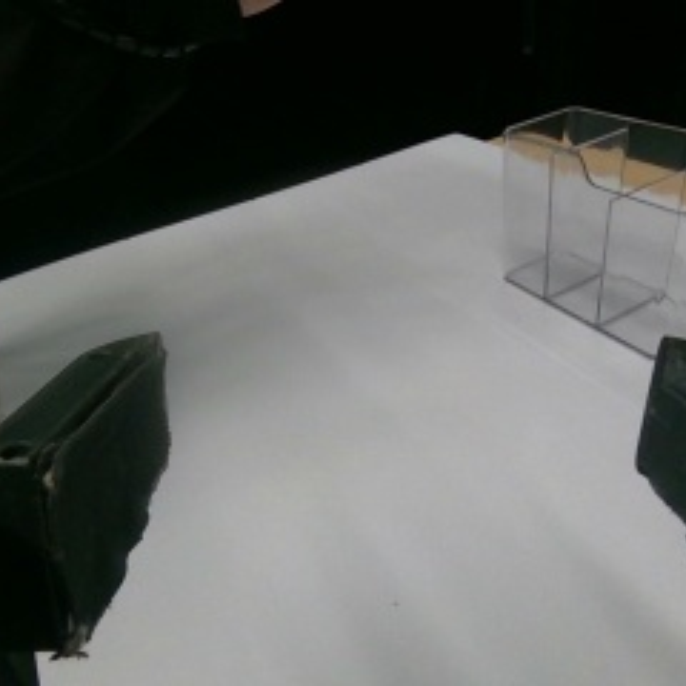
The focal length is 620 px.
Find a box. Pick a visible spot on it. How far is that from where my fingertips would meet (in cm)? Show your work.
Where the fingertips would meet: at (391, 378), depth ≈ 11.2 cm
Box: at (630, 232), depth ≈ 31.1 cm
Ahead = object depth - fingertip depth = 31.1 - 11.2 = 19.9 cm
Right of the fingertips ≈ 13.6 cm
Down from the fingertips ≈ -6.2 cm
Straight-line distance = √(ahead² + right² + down²) = √(19.9² + 13.6² + (-6.2)²) = 24.9 cm
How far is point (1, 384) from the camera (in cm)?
40.1
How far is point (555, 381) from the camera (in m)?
0.329
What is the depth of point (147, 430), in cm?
8.5
